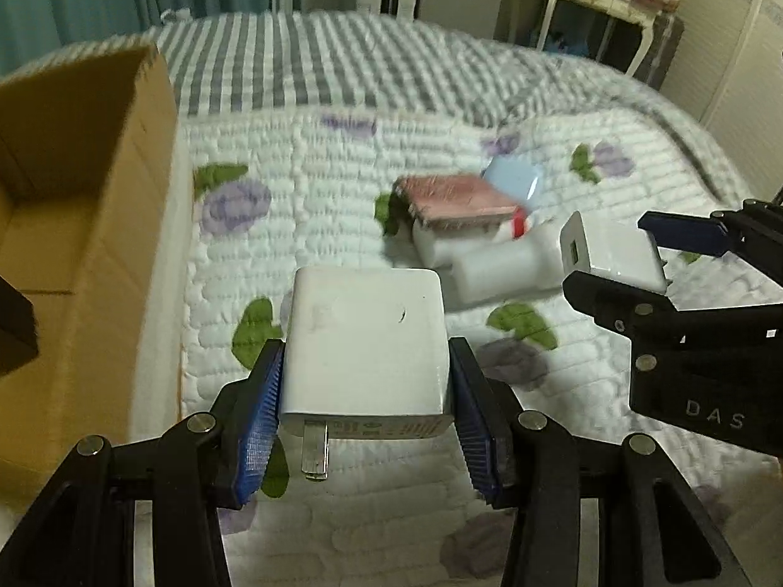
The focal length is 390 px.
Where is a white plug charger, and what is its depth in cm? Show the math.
Pixel: (366, 348)
Opposite edges: (282, 373), (448, 373)
Size in pixels = 448 − 282 = 166 px
Real size ≈ 4.6 cm
Depth = focal length × real size ÷ size in pixels = 390 × 4.6 ÷ 166 = 10.8 cm
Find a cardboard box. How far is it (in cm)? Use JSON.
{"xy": [44, 178], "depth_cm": 21.6}
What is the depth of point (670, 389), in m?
0.083
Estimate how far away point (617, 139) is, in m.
0.314
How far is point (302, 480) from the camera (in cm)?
16.3
